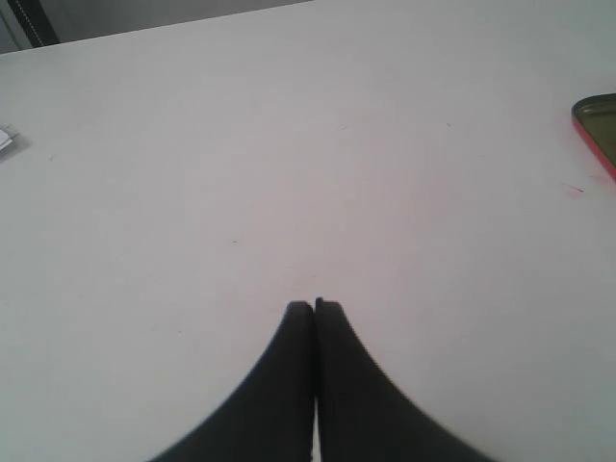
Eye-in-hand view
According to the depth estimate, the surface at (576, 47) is 0.519 metres from the camera.
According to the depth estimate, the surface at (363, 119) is 0.470 metres from the camera.
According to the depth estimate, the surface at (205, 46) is 0.640 metres from the camera.
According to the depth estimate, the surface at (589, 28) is 0.547 metres from the camera.
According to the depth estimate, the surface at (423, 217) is 0.359 metres from the camera.
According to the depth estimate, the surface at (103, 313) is 0.325 metres from the camera.
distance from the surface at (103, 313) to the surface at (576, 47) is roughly 0.532 metres
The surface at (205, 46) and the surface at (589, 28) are 0.468 metres apart.
